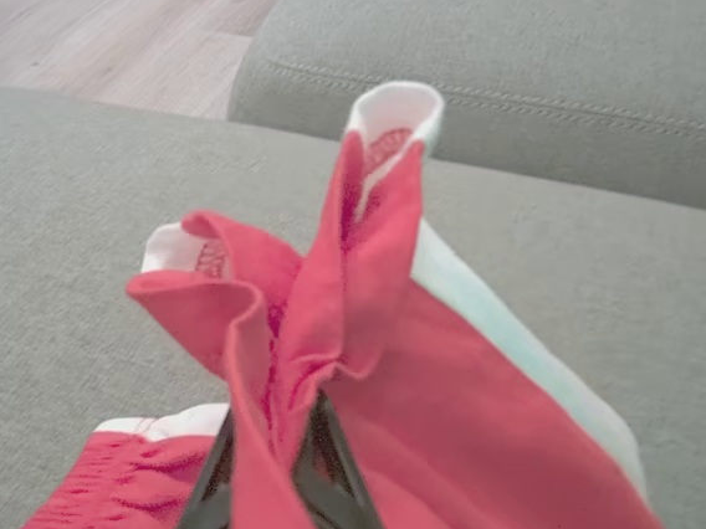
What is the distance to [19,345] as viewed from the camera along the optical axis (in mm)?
242

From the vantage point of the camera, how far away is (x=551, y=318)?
255mm

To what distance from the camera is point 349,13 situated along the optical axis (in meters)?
0.530

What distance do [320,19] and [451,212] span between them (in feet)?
0.969

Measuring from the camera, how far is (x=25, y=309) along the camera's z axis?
0.843 feet

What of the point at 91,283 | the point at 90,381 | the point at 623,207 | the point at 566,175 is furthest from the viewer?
the point at 566,175

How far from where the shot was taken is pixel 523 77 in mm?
473

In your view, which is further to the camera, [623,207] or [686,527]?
[623,207]

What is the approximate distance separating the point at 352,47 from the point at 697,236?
301 mm

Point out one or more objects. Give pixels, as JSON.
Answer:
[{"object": "red garment", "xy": [469, 476]}]

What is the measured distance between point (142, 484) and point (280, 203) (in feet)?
0.619

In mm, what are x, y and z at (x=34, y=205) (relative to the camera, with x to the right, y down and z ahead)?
(-170, -33, 316)

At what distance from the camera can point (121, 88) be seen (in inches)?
46.23

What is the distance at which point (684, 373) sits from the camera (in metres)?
0.236

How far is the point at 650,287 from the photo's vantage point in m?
0.271

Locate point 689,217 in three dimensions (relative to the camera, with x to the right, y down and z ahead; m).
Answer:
(0.156, -0.020, 0.315)

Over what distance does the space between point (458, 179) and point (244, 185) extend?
111 millimetres

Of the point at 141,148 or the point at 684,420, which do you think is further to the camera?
the point at 141,148
